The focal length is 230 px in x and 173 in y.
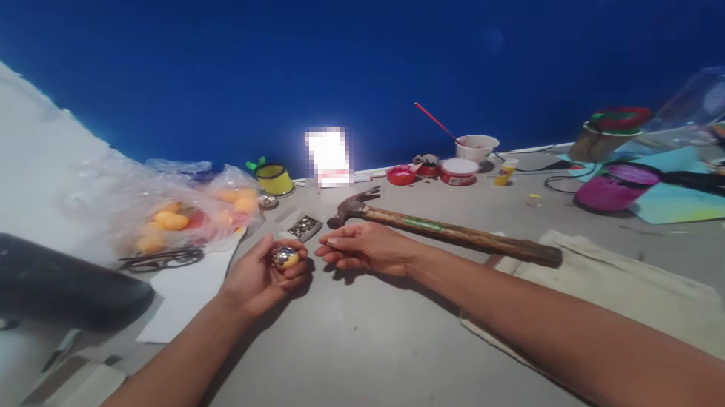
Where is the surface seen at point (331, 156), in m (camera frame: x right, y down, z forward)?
(-0.066, -0.130, 0.472)

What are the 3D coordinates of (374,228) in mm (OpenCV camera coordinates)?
(15, 43, 329)

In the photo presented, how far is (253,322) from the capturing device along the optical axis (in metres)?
0.276

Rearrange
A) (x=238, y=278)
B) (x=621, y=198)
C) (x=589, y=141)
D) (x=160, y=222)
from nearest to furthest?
(x=238, y=278)
(x=621, y=198)
(x=160, y=222)
(x=589, y=141)

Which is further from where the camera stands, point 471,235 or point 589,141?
point 589,141

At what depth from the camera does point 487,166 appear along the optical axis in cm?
54.8

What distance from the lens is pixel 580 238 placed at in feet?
1.260

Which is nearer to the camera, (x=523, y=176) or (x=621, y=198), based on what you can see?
(x=621, y=198)

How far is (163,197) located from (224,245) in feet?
0.555

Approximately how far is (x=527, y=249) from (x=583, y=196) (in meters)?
0.183

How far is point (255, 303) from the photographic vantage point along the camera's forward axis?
27.3 cm

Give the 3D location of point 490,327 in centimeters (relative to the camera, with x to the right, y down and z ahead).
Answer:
(12.7, 16.6, 27.3)

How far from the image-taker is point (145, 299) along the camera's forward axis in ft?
1.075

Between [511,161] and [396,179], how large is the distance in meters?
0.201

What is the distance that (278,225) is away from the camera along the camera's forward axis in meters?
0.391

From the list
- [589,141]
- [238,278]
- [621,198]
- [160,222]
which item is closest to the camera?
[238,278]

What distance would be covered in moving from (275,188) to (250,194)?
5.1 cm

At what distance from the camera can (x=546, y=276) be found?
1.092ft

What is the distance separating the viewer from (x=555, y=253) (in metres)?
0.340

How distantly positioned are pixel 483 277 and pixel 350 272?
171 millimetres

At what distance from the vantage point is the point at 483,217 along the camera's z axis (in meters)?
0.428

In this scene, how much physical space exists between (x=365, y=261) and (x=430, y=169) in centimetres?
29.6

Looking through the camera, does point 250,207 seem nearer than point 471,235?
No
